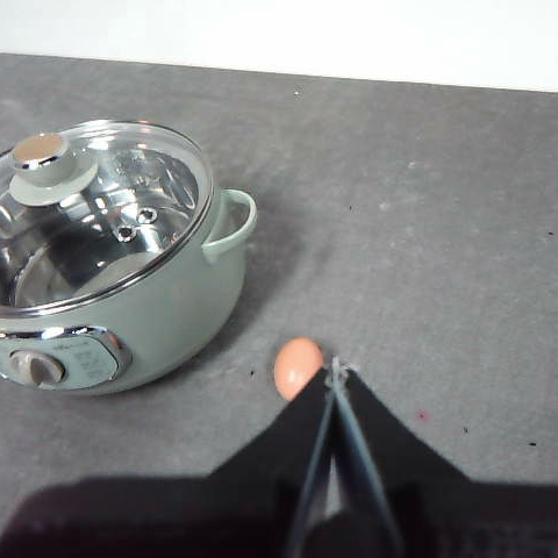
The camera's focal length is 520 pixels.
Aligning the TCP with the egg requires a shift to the left.
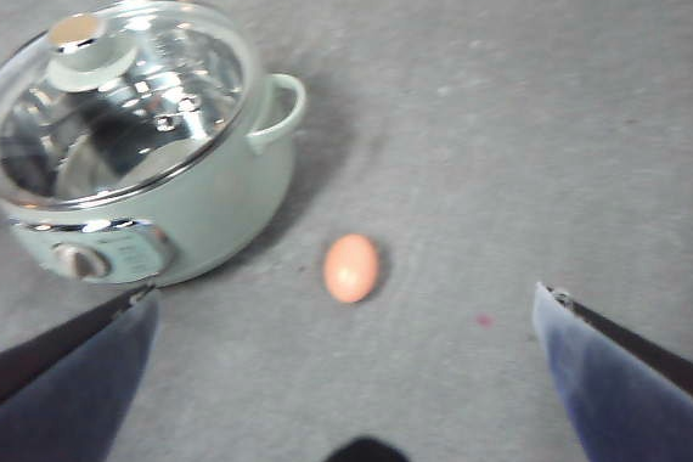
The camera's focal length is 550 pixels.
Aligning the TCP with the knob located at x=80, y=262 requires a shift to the left.
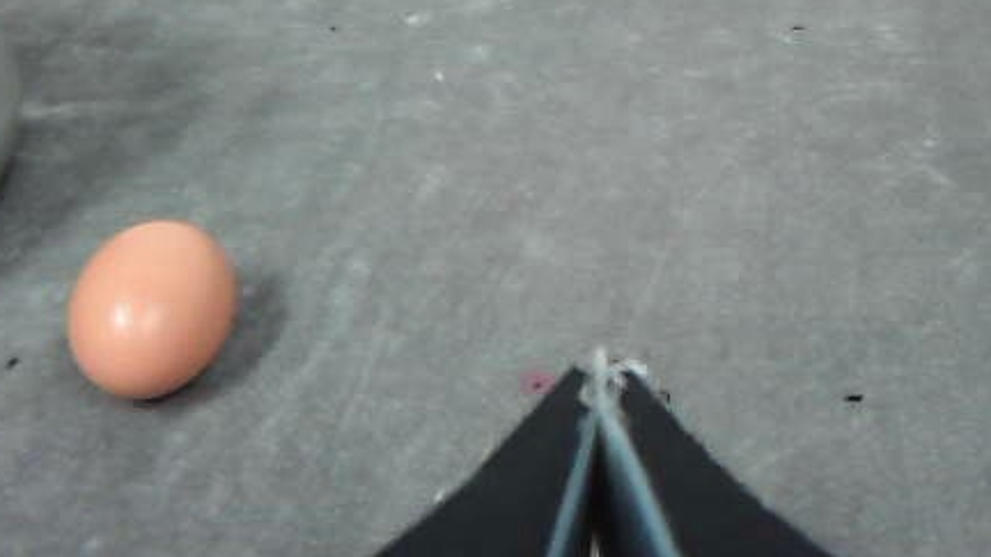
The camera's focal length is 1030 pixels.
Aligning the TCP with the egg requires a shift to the left.
